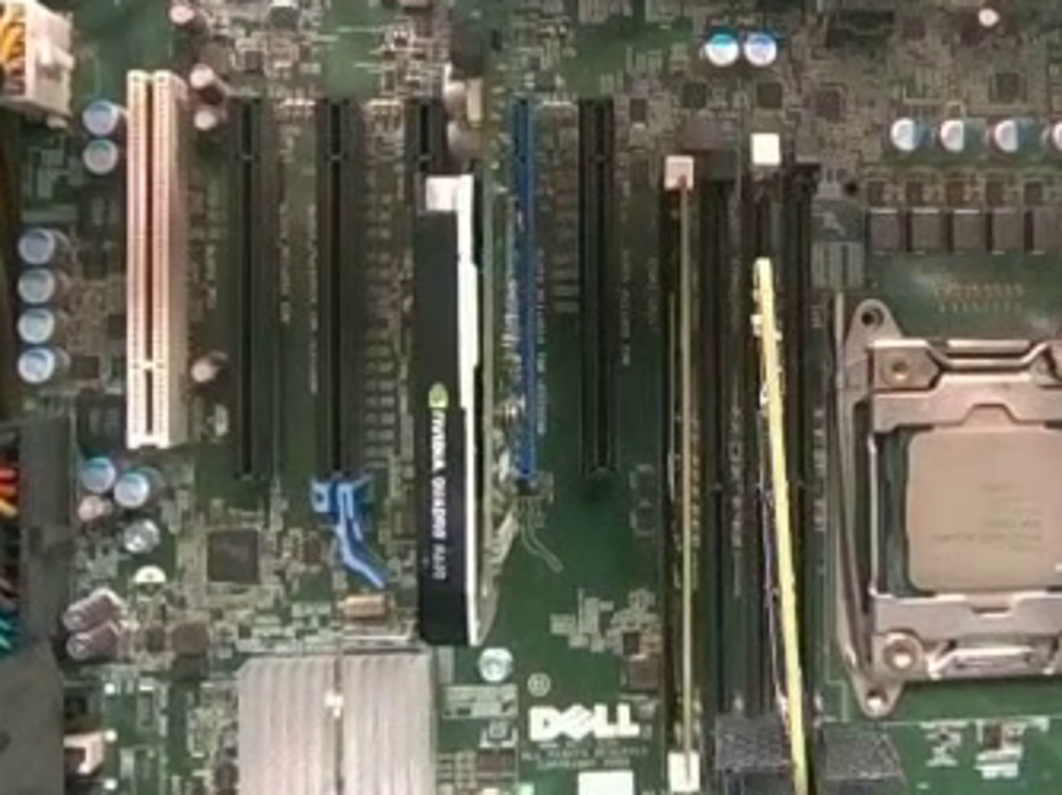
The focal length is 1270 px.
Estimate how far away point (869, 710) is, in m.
0.31
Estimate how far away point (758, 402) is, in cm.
30.2
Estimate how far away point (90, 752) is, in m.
0.29
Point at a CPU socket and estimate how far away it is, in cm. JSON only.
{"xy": [990, 561], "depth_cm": 30.9}
